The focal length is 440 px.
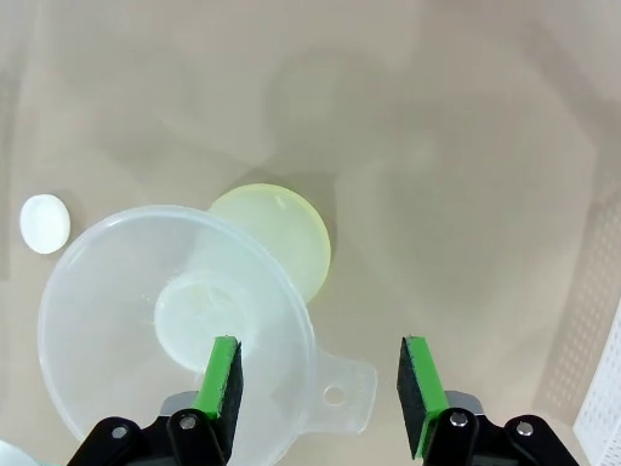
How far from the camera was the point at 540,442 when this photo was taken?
8.8cm

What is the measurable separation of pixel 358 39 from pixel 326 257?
17.0cm

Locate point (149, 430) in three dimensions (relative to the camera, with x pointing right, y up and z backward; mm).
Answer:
(-40, -49, -98)

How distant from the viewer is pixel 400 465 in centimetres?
37.3

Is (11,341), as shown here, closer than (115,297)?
No

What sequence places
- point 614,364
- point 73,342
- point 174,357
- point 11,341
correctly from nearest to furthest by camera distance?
1. point 73,342
2. point 174,357
3. point 614,364
4. point 11,341

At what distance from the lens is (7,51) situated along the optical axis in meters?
0.334

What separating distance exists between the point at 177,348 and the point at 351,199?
194 millimetres

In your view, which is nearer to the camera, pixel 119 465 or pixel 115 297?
pixel 119 465

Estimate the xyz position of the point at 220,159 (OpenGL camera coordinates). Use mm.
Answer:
(-70, 57, -337)

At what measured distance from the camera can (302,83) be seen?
1.059 feet

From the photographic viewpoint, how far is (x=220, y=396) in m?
0.109

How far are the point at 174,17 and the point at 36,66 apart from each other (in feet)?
0.473

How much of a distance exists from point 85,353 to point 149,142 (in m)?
0.223

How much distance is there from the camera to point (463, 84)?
31.4cm

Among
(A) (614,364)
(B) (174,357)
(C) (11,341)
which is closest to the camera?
(B) (174,357)

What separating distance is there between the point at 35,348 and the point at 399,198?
1.254 feet

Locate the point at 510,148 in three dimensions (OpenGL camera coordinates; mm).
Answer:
(156, 66, -319)

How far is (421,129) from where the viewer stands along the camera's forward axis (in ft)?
1.057

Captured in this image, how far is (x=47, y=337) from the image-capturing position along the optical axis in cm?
13.9

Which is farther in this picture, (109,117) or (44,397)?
(44,397)

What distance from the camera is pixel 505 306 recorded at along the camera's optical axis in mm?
340

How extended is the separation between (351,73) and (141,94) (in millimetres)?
170
